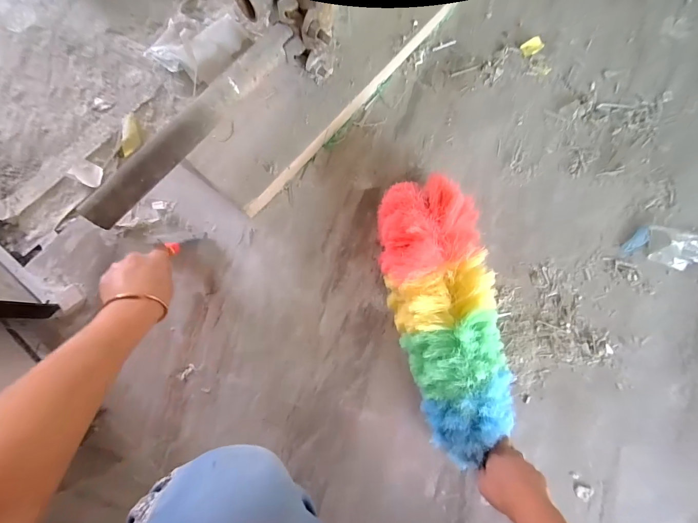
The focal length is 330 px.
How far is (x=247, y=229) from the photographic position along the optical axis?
0.599 metres

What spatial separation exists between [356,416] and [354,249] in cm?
27.7

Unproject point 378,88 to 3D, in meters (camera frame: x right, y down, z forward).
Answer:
(0.058, -0.341, 0.655)

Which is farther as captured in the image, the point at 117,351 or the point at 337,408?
the point at 337,408

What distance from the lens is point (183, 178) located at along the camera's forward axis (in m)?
0.611

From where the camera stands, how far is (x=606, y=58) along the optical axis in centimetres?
67.3

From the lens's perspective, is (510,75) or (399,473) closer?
(399,473)

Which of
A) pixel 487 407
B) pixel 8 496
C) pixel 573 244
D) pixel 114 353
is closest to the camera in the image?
pixel 8 496

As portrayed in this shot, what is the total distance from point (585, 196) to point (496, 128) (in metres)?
0.208

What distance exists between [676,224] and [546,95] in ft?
1.079

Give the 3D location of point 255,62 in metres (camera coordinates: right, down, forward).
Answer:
(-0.149, -0.319, 0.533)

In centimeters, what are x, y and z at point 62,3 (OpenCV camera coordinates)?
(-64.9, -58.5, 75.3)

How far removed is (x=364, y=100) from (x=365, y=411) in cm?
56.2

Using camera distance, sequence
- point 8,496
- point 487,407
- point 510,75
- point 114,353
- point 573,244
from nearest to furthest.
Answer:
point 8,496 < point 114,353 < point 487,407 < point 573,244 < point 510,75

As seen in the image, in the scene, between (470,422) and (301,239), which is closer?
(470,422)

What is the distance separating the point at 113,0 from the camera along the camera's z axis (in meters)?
0.758

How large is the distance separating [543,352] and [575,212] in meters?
0.266

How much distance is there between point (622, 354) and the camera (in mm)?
567

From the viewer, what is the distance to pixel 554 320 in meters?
0.571

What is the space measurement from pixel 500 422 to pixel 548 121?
55.4 centimetres

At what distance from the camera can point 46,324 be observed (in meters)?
0.578

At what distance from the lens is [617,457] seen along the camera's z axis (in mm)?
529

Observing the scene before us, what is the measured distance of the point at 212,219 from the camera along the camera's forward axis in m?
0.605
